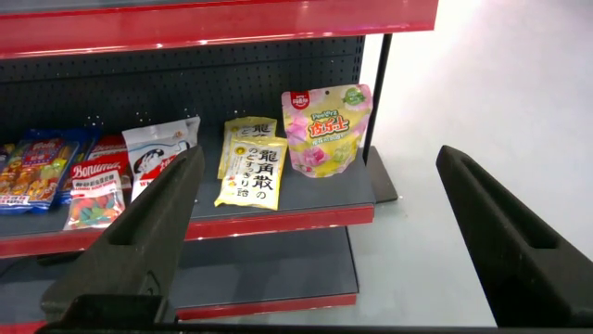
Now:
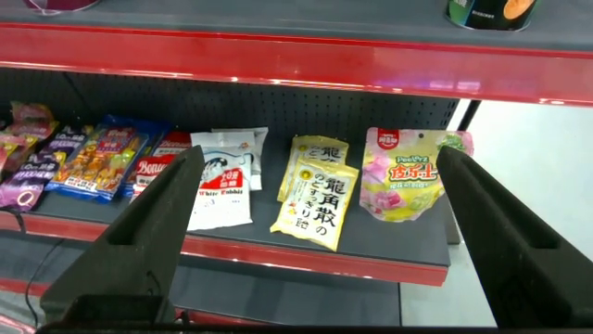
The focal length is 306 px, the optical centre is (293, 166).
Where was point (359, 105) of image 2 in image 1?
[278, 81]
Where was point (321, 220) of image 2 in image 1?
[259, 186]
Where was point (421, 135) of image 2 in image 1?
[327, 92]
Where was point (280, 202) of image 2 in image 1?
[220, 179]
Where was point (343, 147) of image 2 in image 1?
[271, 122]
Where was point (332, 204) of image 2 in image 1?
[267, 171]
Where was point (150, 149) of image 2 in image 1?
[83, 156]
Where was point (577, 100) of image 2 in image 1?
[400, 27]
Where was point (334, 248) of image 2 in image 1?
[274, 207]
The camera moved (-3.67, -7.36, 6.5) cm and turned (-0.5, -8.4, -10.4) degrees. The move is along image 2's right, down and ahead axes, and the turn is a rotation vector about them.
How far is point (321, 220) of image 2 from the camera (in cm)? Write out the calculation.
Match in image 1: (259, 186)
Lens distortion: small
With the camera's turn undone = (259, 186) rotated by (0.5, 8.4, 10.4) degrees = (301, 181)
Disparity in y = 181 - 220 = -39 px
Pixels from centre = 181 - 166 = 15 px
Depth = (focal length × move down - pixels from centre × move ahead) / disparity = (306 × (-7.36) - 15 × 6.5) / (-39) = (-2252.16 - 97.5) / (-39) = -2349.66 / (-39) = 60.2 cm
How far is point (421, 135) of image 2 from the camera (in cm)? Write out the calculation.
Match in image 1: (327, 92)
Lens distortion: small
With the camera's turn undone = (327, 92) rotated by (0.5, 8.4, 10.4) degrees = (387, 99)
Disparity in y = 99 - 135 = -36 px
Pixels from centre = 99 - 166 = -67 px
Depth = (focal length × move down - pixels from centre × move ahead) / disparity = (306 × (-7.36) - (-67) × 6.5) / (-36) = (-2252.16 - (-435.5)) / (-36) = -1816.66 / (-36) = 50.5 cm
